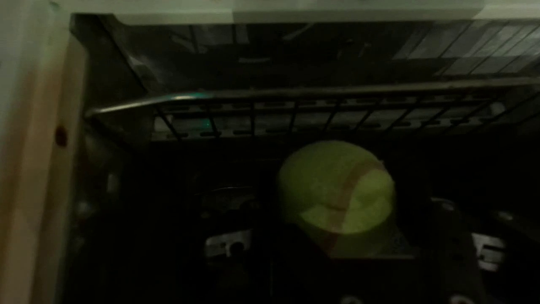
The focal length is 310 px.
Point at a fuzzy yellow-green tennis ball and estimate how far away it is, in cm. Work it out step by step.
Position in the image: (334, 178)
Endpoints: (280, 198), (394, 198)
Span in the image = 394 - 280 = 114 px
Real span ≈ 5.3 cm
Depth = focal length · real span / span in the image = 310 · 5.3 / 114 = 14.4 cm
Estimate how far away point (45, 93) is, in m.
0.110
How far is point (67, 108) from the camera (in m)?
0.116
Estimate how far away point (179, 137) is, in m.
0.203
